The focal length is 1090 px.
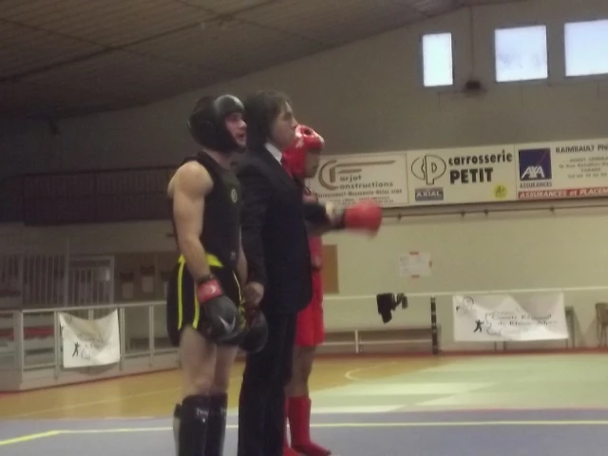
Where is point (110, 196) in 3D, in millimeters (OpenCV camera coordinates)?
(-3911, -644, 22102)

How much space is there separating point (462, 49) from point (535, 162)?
261 centimetres

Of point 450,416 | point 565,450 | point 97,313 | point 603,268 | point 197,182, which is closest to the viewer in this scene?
point 197,182

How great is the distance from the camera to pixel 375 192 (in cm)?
2140

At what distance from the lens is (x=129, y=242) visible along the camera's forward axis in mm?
22023

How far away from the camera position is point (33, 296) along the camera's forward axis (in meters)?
20.4

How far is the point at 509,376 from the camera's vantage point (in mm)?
14197

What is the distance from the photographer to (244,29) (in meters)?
19.0

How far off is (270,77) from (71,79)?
4209mm

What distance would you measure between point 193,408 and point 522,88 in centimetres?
1745

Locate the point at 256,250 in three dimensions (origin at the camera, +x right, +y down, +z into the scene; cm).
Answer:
(-20, 9, 463)

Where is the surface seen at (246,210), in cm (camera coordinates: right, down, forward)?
(-24, -7, 465)

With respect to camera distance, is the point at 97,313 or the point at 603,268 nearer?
the point at 97,313

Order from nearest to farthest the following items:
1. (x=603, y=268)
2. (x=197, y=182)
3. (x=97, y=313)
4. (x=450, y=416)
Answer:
1. (x=197, y=182)
2. (x=450, y=416)
3. (x=97, y=313)
4. (x=603, y=268)

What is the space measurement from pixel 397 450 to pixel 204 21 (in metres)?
13.1

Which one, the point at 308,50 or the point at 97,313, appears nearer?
the point at 97,313

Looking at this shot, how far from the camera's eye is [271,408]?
4649 mm

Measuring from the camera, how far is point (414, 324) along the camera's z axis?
816 inches

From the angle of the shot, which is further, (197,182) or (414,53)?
(414,53)

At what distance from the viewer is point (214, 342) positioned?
431cm

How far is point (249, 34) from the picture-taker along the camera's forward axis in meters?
19.4

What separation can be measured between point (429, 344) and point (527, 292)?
81.6 inches

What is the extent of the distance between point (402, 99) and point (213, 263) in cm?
1739
